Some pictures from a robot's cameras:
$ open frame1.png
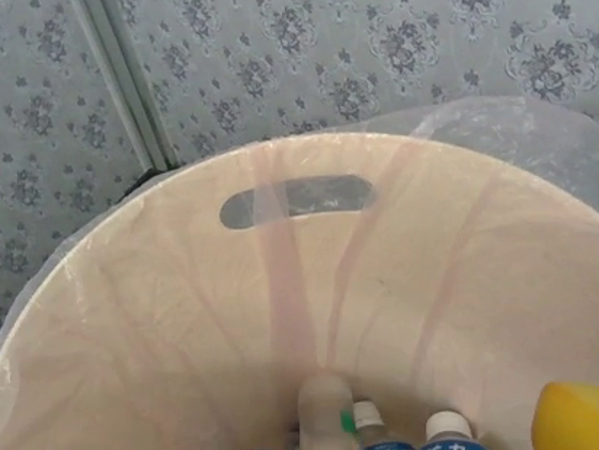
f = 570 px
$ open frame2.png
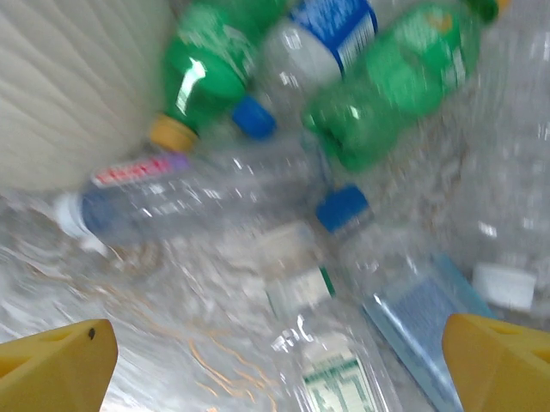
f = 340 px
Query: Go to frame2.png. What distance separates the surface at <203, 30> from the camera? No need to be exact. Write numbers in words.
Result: Twenty-one centimetres.
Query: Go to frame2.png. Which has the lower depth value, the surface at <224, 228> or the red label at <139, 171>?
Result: The red label at <139, 171>.
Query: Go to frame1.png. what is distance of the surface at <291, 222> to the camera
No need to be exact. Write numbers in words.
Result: Thirty-three centimetres.
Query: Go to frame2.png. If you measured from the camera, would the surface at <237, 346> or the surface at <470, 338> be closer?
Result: The surface at <470, 338>.
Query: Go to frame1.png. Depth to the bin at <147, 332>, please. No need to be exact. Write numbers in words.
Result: Thirty-two centimetres.
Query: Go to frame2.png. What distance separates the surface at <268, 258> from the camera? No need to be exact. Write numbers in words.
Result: Twenty-one centimetres.
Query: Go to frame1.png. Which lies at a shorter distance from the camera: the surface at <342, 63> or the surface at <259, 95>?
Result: The surface at <342, 63>.
